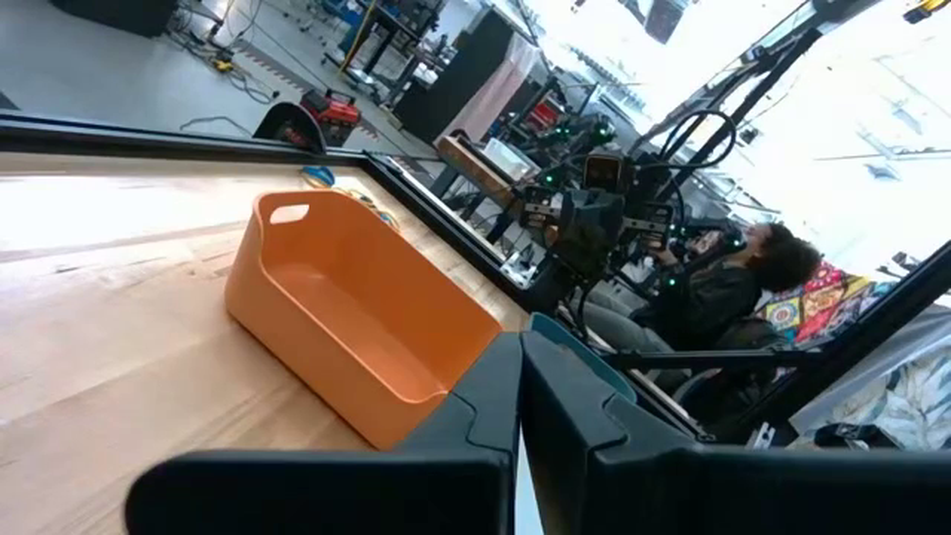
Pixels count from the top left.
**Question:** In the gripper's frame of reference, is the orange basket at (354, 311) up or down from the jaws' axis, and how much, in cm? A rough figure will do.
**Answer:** 13 centimetres down

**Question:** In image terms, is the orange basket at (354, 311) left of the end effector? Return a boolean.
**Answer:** true

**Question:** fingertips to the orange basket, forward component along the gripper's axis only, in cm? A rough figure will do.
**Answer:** 30 centimetres

